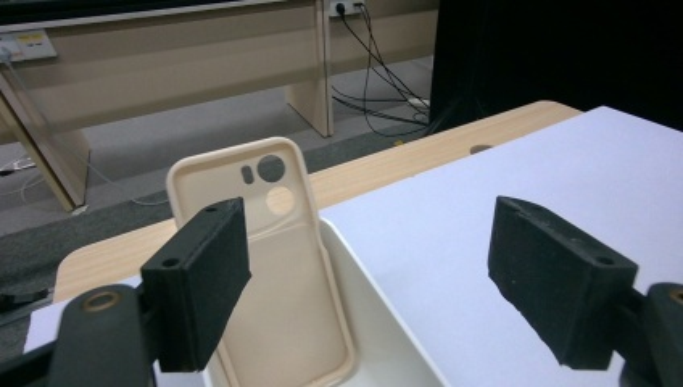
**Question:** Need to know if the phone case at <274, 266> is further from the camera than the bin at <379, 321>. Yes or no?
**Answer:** Yes

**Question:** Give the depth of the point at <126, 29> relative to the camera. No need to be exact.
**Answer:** The point at <126, 29> sits about 127cm away.

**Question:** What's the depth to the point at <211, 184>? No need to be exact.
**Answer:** It's about 21cm away.

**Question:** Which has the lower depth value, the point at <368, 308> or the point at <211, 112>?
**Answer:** Pretty sure it's the point at <368, 308>.

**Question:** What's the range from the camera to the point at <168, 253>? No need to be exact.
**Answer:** Looks like 7cm.

